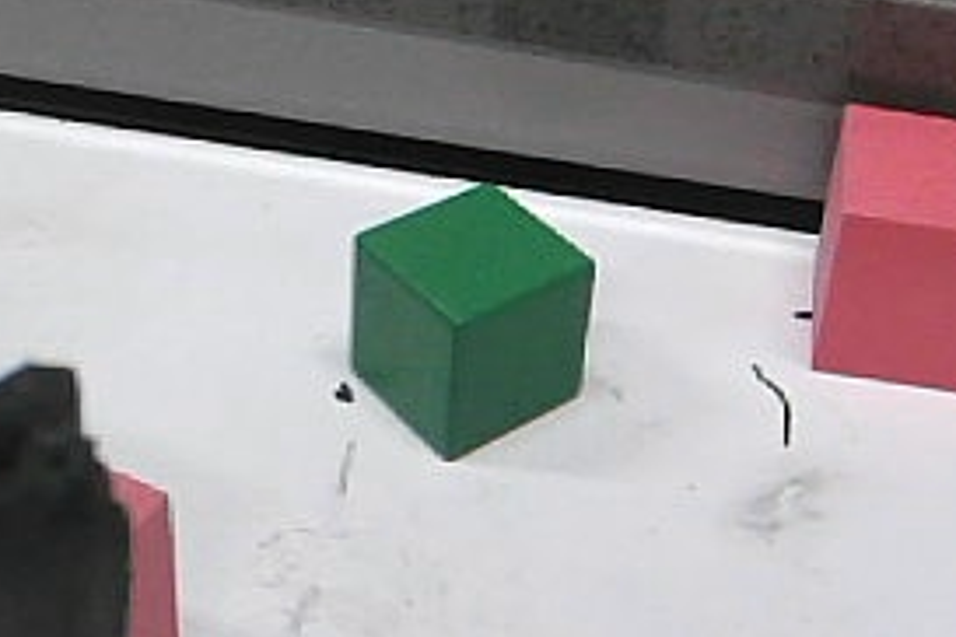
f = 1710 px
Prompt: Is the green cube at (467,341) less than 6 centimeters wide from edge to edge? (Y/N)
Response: N

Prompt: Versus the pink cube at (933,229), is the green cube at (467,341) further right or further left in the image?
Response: Left

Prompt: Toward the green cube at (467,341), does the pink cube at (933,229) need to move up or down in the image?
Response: Down

